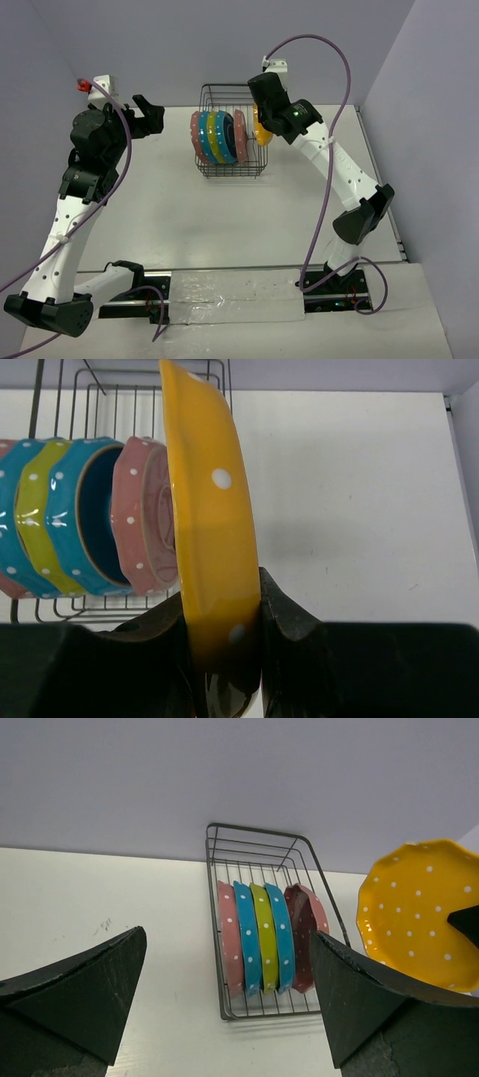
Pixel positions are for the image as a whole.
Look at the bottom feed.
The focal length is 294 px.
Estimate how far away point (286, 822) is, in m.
0.649
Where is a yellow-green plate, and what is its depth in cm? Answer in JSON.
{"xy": [264, 939], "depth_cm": 42.4}
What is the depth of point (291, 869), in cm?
77.6
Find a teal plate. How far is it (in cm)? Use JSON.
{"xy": [246, 941], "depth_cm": 41.2}
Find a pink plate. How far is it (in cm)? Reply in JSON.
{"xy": [229, 941], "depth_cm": 40.6}
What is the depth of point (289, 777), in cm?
54.9
